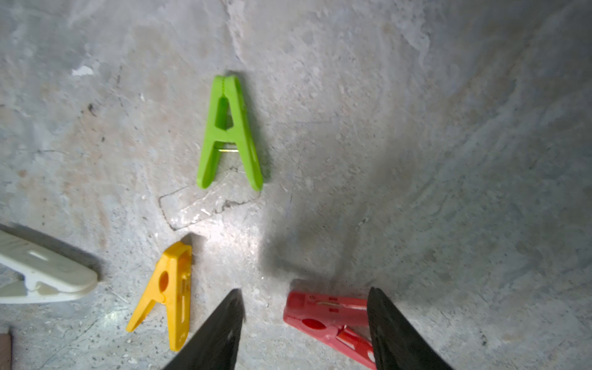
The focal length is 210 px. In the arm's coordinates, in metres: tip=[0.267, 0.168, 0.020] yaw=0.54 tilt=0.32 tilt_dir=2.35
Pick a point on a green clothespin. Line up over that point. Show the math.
Green clothespin: pixel (228, 134)
Where the gripper would land: (305, 277)
Offset right in the image ≈ -0.035 m
Offset up in the image ≈ 0.071 m
Image right, in the arm's axes = (cos(yaw), sin(yaw)) = (cos(0.54), sin(0.54)) = (0.858, 0.514)
Image up, in the arm's axes = (-sin(yaw), cos(yaw)) = (-0.514, 0.858)
Move = offset right × image right + offset up × image up = -0.035 × (0.858, 0.514) + 0.071 × (-0.514, 0.858) = (-0.067, 0.043) m
New position = tip + move = (0.267, 0.168) + (-0.067, 0.043) = (0.200, 0.211) m
Distance to move = √((-0.067)² + 0.043²) = 0.080 m
Lined up before the move (within 0.02 m)? 0.080 ≥ 0.02, so no
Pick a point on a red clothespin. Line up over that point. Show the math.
Red clothespin: pixel (326, 315)
Where the gripper would land: (305, 277)
Offset right in the image ≈ 0.012 m
Offset up in the image ≈ -0.012 m
Image right, in the arm's axes = (cos(yaw), sin(yaw)) = (cos(0.54), sin(0.54)) = (0.858, 0.514)
Image up, in the arm's axes = (-sin(yaw), cos(yaw)) = (-0.514, 0.858)
Move = offset right × image right + offset up × image up = 0.012 × (0.858, 0.514) + (-0.012) × (-0.514, 0.858) = (0.016, -0.004) m
New position = tip + move = (0.267, 0.168) + (0.016, -0.004) = (0.283, 0.164) m
Distance to move = √(0.016² + (-0.004)²) = 0.016 m
Lined up before the move (within 0.02 m)? 0.016 < 0.02, so yes
